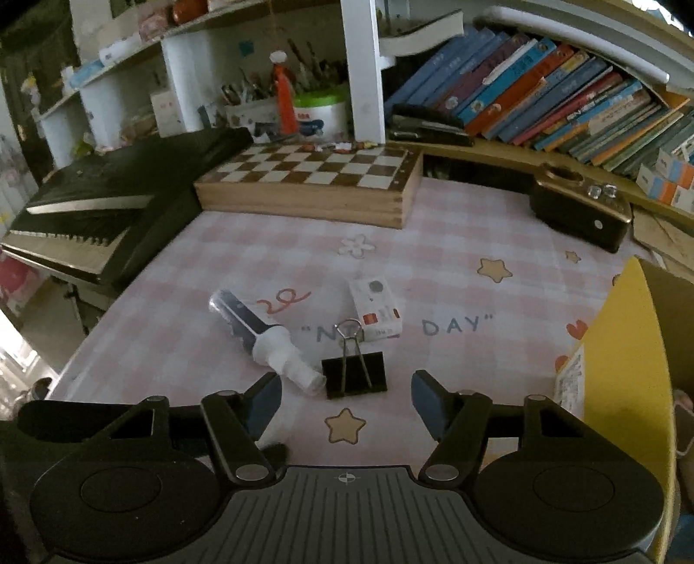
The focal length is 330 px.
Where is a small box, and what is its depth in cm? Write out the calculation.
Position in the image: (379, 318)
Endpoints: (357, 312), (395, 302)
Apparent span = √((395 - 357)² + (312 - 302)²) = 39 px
True span ≈ 3.0 cm
Depth = focal length × true span / apparent span = 330 × 3.0 / 39 = 25.4 cm
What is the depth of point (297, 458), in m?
0.184
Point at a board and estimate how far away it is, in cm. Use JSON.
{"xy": [369, 187], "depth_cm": 32.1}
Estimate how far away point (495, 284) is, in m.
0.273
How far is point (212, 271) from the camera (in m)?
0.319
